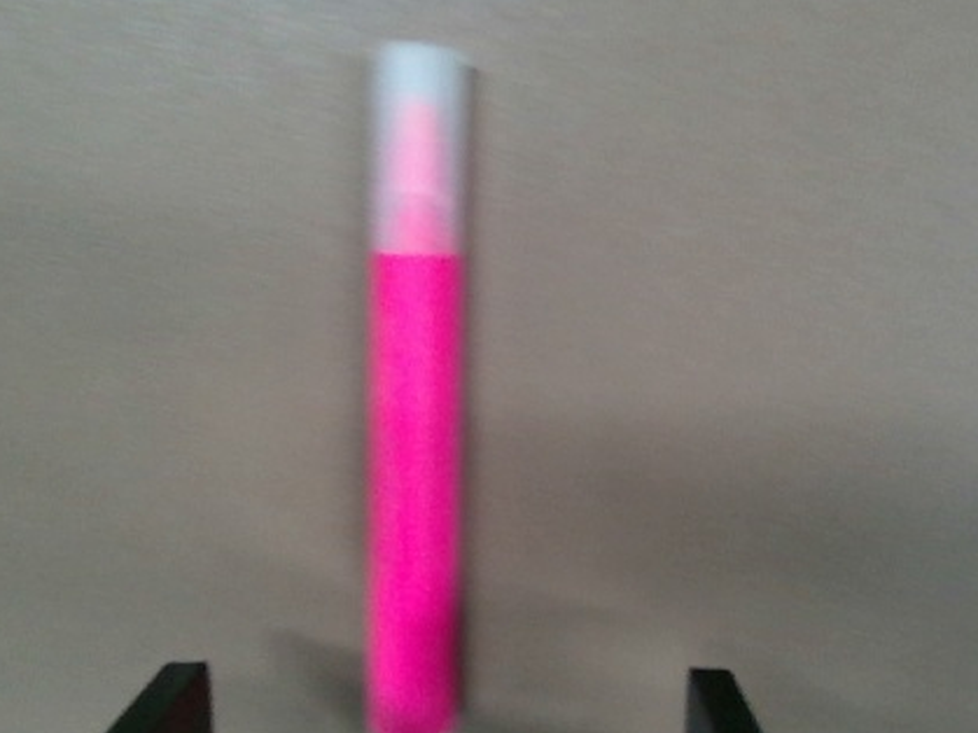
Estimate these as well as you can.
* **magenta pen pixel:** (416, 486)
